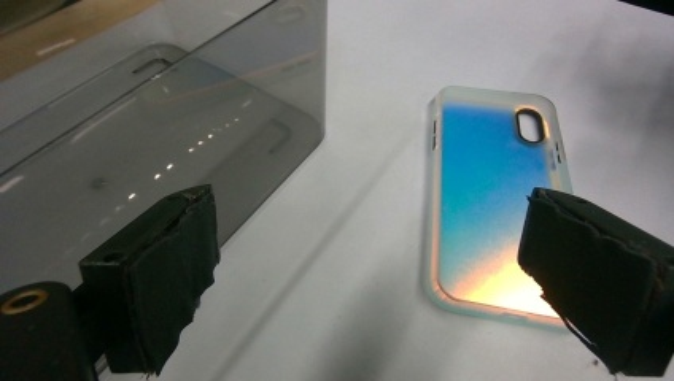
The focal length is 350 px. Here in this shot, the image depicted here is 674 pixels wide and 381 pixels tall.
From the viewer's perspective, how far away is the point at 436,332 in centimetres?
15.2

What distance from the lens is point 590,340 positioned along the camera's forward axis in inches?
2.79

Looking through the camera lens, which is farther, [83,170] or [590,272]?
[83,170]

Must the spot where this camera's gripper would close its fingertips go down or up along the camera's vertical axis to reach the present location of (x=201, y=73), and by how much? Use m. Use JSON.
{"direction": "up", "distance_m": 0.044}

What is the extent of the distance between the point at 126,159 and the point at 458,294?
0.15 m

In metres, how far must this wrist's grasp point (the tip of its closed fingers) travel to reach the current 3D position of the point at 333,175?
0.09

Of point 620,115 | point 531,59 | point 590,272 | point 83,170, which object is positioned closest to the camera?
point 590,272

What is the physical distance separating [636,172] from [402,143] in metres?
0.14

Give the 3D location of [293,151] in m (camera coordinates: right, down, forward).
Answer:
(-0.024, -0.021, 0.186)

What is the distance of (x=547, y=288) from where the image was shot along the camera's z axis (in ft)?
0.27

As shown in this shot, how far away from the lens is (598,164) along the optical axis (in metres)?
0.21

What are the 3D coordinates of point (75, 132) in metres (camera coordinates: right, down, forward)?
(-0.064, -0.014, 0.084)

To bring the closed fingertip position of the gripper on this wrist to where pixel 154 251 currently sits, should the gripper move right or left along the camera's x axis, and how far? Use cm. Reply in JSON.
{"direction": "left", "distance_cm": 4.4}

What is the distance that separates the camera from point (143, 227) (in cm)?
7.0

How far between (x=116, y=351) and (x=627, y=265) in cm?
9.5

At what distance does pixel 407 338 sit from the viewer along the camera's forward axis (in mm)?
151

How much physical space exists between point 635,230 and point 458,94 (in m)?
0.19

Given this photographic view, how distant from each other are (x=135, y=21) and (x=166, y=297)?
0.30m

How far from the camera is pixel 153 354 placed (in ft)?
0.21

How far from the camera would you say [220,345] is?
0.15 metres

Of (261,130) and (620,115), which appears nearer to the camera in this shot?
(261,130)

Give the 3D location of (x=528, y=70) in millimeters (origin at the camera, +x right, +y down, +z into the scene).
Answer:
(143, -90, 256)

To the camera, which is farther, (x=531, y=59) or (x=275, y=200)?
(x=531, y=59)

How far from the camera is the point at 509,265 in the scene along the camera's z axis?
0.559ft

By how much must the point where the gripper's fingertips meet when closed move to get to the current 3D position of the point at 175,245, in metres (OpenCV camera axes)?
(-0.043, 0.004, -0.042)

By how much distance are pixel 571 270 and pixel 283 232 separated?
0.13m

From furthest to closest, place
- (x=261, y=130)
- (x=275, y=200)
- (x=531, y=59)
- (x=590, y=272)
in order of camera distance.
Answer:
(x=531, y=59) → (x=275, y=200) → (x=261, y=130) → (x=590, y=272)
